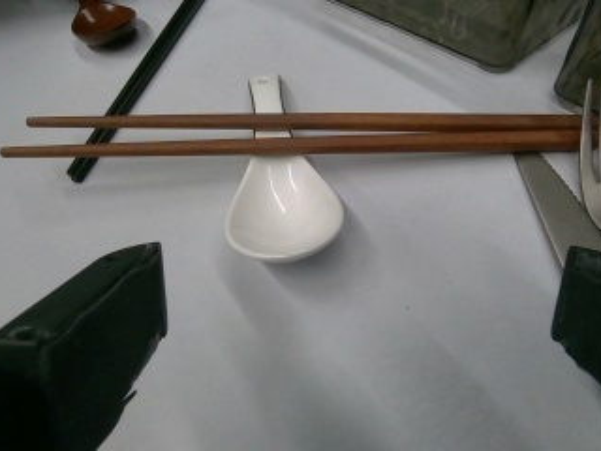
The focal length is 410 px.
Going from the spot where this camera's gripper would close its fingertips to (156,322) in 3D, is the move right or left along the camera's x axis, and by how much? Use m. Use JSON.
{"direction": "left", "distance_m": 0.040}

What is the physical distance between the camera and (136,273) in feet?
0.23

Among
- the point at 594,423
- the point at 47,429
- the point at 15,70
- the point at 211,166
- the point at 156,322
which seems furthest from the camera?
the point at 15,70

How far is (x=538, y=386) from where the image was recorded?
0.375 feet

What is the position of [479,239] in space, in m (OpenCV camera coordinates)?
(0.065, 0.005, 0.146)

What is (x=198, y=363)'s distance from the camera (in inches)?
5.32

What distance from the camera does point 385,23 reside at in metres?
0.24

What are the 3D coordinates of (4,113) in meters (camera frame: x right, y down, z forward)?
(-0.175, -0.066, 0.247)

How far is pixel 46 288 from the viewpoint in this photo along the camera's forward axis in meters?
0.16

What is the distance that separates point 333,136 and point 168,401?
114 mm

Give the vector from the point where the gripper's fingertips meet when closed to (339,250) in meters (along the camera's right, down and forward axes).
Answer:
(0.001, 0.003, 0.041)

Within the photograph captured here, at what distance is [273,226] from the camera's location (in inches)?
5.89

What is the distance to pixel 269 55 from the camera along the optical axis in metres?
0.24

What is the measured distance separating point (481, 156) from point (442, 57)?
0.07 m

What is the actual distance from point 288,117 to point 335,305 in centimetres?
8.3

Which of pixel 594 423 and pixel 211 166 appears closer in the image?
pixel 594 423

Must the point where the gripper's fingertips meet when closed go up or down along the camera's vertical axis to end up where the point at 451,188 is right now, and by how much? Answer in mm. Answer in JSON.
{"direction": "up", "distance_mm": 21}

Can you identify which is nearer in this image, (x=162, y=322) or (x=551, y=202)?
(x=162, y=322)

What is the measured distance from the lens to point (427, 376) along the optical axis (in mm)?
121

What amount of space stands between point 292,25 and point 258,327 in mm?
201

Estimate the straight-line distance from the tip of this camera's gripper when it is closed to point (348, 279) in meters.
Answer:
0.04

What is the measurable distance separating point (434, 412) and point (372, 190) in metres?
0.09

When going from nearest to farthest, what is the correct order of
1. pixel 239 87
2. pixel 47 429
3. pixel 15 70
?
pixel 47 429, pixel 239 87, pixel 15 70

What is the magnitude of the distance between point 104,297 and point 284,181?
0.11 meters

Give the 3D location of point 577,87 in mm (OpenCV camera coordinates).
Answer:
(119, -60, 170)

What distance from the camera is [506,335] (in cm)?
12.4

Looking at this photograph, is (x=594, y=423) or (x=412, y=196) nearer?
(x=594, y=423)
